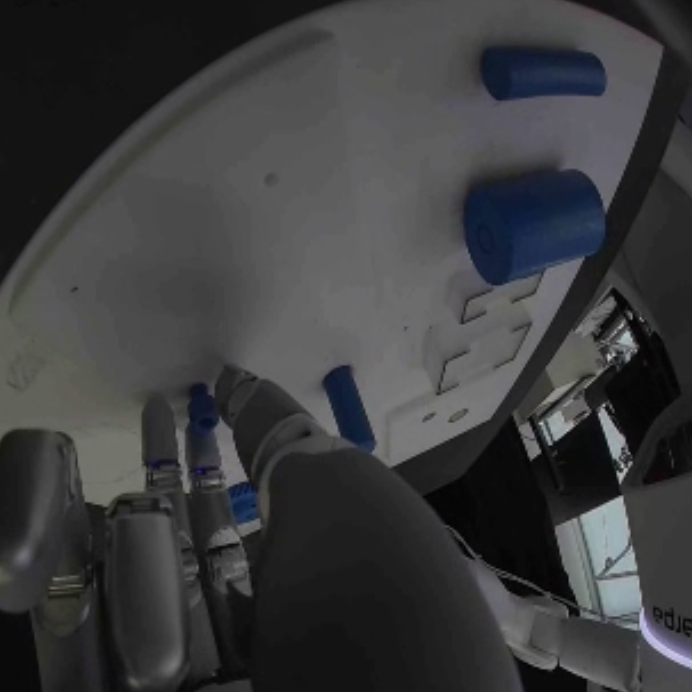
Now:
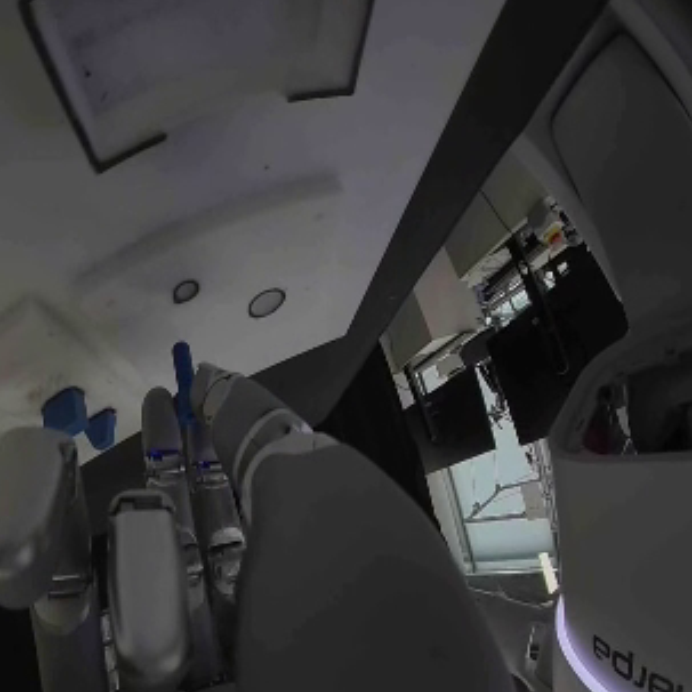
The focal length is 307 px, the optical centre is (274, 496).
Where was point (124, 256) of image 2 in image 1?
[412, 405]
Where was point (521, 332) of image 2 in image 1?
[635, 373]
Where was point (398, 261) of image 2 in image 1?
[524, 377]
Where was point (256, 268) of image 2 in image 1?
[458, 404]
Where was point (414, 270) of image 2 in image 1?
[534, 376]
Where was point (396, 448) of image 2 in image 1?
[525, 500]
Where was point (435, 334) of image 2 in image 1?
[557, 383]
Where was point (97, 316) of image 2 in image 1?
[389, 427]
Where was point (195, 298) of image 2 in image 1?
[430, 418]
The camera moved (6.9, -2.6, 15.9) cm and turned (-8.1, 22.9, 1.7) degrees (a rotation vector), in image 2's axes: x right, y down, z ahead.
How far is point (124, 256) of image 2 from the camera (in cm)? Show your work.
Same point in image 1: (412, 405)
Lens distortion: too large to triangulate
Estimated depth: about 9.2 cm
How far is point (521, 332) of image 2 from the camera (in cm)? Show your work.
Same point in image 1: (635, 373)
Lens distortion: too large to triangulate
Estimated depth: about 80.6 cm
